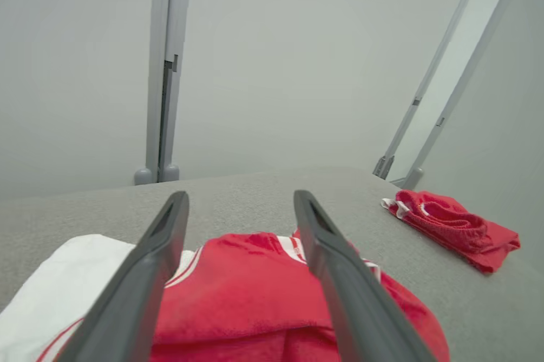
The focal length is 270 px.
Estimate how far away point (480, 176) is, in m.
0.873
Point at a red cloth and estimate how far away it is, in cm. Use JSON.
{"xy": [470, 235], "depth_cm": 32.6}
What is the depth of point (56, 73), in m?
0.457
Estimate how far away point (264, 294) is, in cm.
14.1
